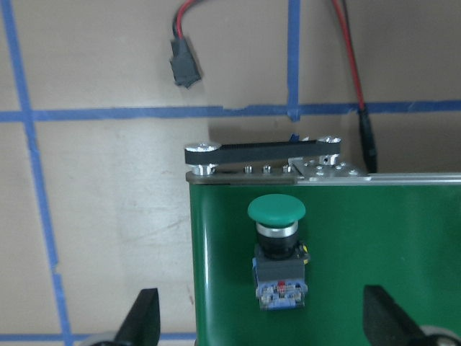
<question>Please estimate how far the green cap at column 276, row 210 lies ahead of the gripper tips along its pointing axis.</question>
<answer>Around 7.7 centimeters.</answer>
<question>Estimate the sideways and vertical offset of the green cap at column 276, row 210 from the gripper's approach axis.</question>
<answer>1.8 centimeters to the right, then 2.3 centimeters up.</answer>
